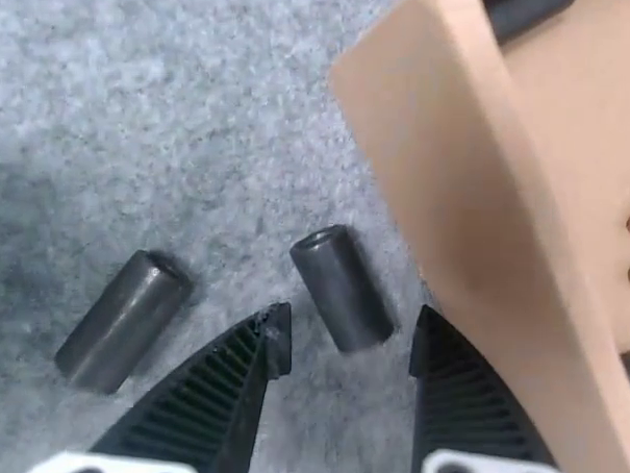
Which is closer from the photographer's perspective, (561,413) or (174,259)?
(561,413)

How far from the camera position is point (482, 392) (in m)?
0.09

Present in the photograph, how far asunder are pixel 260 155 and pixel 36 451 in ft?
0.33

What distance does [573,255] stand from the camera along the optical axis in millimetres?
82

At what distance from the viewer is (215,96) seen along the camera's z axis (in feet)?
0.42

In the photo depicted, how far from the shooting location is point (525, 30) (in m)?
0.14

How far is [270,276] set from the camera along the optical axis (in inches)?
5.45

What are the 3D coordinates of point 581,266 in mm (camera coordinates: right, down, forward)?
(47, 5, 83)

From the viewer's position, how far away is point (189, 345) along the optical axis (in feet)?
0.44

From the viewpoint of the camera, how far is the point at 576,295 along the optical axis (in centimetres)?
8.3

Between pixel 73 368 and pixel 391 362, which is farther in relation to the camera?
pixel 391 362

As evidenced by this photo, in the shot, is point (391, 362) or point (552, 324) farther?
point (391, 362)

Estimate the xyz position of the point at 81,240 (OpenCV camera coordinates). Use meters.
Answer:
(-0.061, 0.001, 0.126)

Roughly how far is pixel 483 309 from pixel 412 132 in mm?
49

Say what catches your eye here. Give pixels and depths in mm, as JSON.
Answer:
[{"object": "box", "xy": [453, 198], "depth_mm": 102}]

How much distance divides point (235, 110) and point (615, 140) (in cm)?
12.8

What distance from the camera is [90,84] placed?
0.12 m

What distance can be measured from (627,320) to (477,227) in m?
0.11
